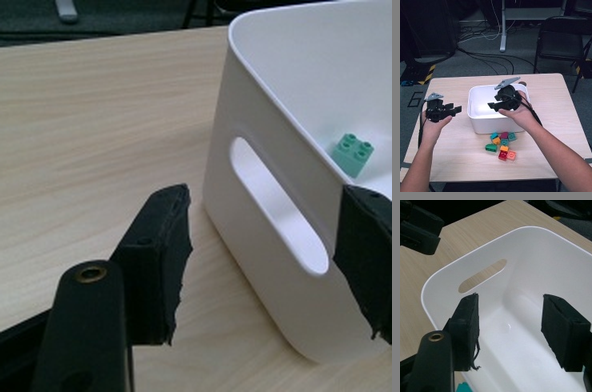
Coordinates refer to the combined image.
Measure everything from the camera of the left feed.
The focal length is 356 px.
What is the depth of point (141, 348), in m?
0.220
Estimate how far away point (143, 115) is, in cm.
34.2
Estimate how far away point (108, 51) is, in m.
0.390
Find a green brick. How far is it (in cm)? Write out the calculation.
Pixel: (353, 152)
Edges: (337, 145), (364, 163)
Size in the image = sqrt((364 - 337)**2 + (163 - 145)**2) = 32 px
Real size ~ 3.0 cm
Distance = focal length * real size / size in the image = 356 * 3.0 / 32 = 33.4 cm
